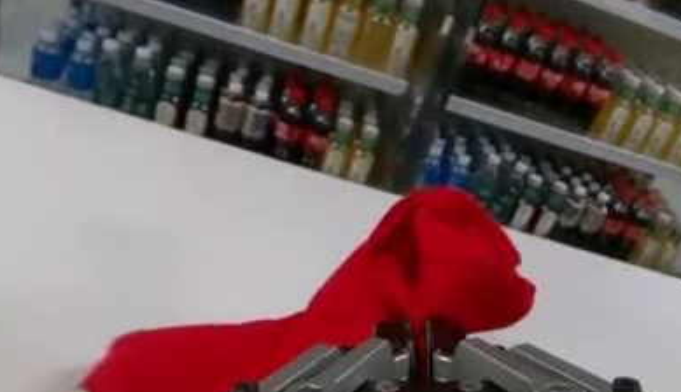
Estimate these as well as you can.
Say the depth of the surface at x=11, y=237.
43.4 cm
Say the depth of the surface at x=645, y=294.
66.2 cm
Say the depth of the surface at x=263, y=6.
135.0 cm
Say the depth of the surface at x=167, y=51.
152.4 cm
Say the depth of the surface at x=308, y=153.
151.2 cm
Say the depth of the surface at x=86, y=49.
139.8 cm
